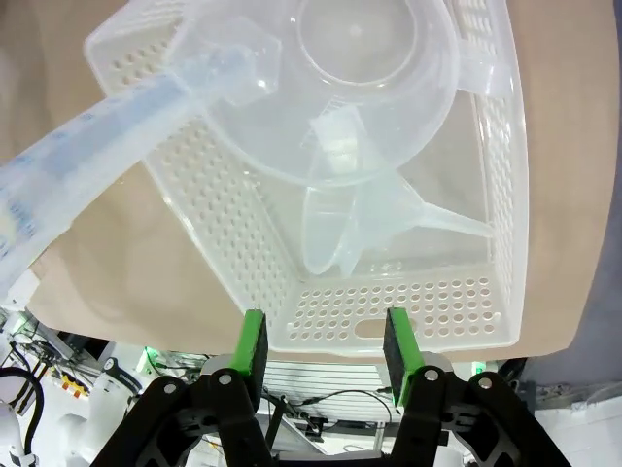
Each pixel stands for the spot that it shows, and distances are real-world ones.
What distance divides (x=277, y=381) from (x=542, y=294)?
70.9cm

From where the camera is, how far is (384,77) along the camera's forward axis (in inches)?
8.27

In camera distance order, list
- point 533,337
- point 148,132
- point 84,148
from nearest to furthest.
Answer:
point 84,148 → point 148,132 → point 533,337

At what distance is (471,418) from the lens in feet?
0.300

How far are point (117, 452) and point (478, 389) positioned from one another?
10.7cm

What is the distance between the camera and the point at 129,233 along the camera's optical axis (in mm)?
381

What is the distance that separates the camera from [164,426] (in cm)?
8.6

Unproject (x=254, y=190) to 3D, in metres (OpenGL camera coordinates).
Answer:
(-0.049, 0.040, -0.292)

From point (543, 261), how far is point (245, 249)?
25.9 cm

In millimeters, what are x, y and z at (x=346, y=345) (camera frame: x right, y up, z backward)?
(28, -89, -281)

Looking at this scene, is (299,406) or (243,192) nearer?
(243,192)

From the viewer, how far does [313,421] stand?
913 millimetres

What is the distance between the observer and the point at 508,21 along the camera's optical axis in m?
0.112

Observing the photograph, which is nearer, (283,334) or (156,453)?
(156,453)

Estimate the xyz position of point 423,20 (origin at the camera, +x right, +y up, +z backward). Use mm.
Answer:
(68, 133, -179)

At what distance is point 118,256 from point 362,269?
1.055ft

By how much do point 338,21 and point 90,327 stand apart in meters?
0.731

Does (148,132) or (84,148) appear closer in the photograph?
(84,148)

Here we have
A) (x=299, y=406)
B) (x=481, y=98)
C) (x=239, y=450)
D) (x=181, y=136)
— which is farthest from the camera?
(x=299, y=406)

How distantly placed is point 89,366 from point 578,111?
2697mm

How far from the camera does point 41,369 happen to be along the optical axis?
1672mm

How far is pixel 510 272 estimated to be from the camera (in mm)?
204

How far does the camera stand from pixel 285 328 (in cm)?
31.4
